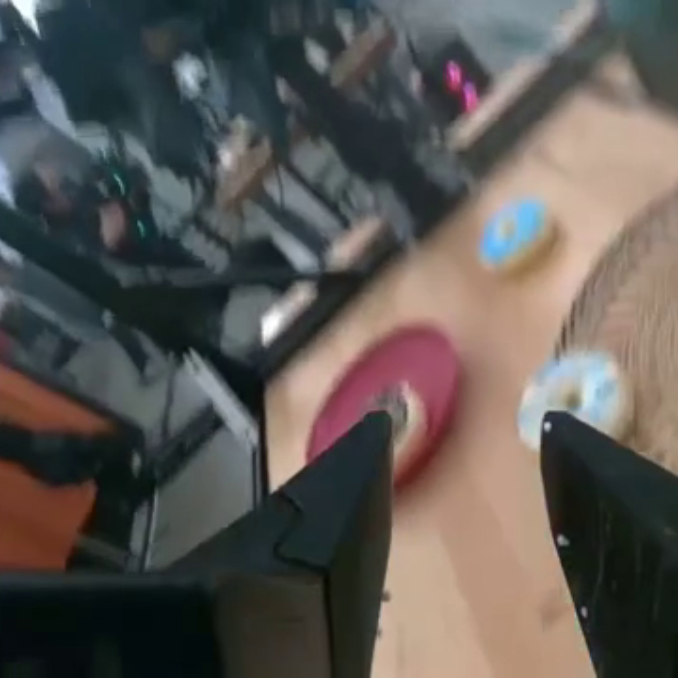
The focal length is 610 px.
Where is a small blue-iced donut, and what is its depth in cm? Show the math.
Position in the image: (581, 387)
Edges: (520, 407), (630, 389)
Span in pixels = √((630 − 520)² + (407 − 389)²) = 111 px
Actual span ≈ 7.9 cm
Distance from the camera = focal length × actual span ÷ span in pixels = 610 × 7.9 ÷ 111 = 43.4 cm
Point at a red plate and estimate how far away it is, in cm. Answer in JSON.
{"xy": [409, 356], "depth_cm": 63.9}
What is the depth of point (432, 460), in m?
0.534
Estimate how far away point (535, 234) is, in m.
0.588
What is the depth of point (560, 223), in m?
0.614
